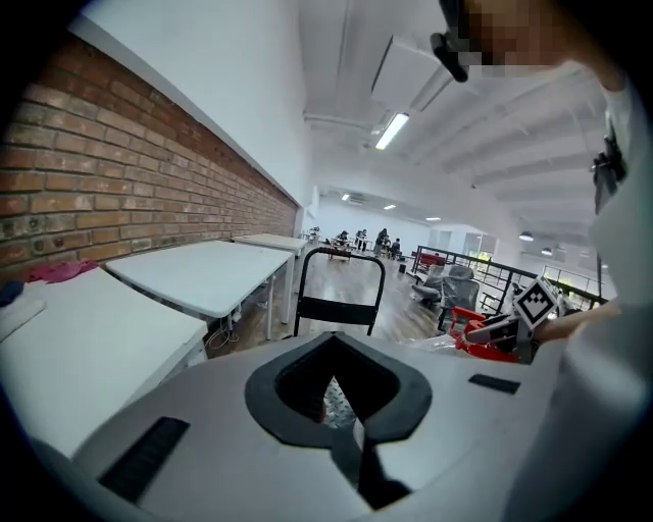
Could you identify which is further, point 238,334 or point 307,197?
point 307,197

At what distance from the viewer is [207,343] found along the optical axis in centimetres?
89.3

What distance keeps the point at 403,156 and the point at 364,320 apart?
4483 mm

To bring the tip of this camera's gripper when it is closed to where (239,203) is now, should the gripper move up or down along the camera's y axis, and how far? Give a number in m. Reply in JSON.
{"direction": "up", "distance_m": 0.540}

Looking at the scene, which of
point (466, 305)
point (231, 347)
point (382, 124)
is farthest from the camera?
point (382, 124)

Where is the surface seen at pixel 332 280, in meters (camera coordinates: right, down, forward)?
(0.062, 0.432, 2.909)

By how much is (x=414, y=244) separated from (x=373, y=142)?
3599mm

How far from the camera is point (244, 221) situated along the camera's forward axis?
1367 mm

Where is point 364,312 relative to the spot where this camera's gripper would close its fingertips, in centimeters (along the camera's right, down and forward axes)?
(21.7, 28.7, 81.1)

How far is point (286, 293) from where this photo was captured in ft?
4.39

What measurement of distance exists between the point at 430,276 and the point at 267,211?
2.96 m

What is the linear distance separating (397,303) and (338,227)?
11.065 feet

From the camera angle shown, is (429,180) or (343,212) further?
(343,212)

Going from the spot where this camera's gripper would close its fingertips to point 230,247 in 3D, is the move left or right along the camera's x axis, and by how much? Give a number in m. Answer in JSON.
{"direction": "left", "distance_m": 0.627}

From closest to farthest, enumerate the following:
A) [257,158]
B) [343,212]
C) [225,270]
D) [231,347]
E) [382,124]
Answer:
[225,270] < [231,347] < [257,158] < [382,124] < [343,212]

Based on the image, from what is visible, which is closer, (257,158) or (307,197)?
(257,158)

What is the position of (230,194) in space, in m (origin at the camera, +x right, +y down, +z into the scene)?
(-0.779, -0.508, 1.043)

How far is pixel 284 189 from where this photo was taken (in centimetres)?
203.8

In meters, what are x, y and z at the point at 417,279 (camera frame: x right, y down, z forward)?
(1.651, 0.401, 2.614)

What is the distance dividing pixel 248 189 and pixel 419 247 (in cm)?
445.5

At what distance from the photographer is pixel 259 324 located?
1.29 metres

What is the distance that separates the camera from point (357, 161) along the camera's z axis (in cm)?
361.1

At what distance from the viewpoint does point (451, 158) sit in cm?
286.8

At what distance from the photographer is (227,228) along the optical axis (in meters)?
1.10

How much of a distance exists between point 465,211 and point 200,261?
5985mm

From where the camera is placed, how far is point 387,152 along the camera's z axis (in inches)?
138.38

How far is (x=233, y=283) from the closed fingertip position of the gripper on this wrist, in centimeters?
42.4
